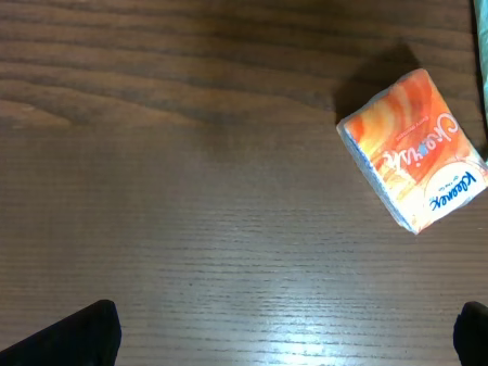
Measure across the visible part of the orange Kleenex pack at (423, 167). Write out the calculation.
Physical size ≈ 7.2 cm
Edge pixels: (377, 95), (451, 210)
Size in the image = √((451 - 377)² + (210 - 95)²) = 137 px
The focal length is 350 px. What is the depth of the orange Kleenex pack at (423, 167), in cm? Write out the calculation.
Distance = focal length × physical size / size in the image = 350 × 7.2 / 137 = 18.4 cm
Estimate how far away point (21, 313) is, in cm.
22.0
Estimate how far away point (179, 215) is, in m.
0.213
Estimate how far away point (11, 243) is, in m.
0.214
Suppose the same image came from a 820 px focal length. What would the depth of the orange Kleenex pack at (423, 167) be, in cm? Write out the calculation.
Distance = focal length × physical size / size in the image = 820 × 7.2 / 137 = 43.1 cm
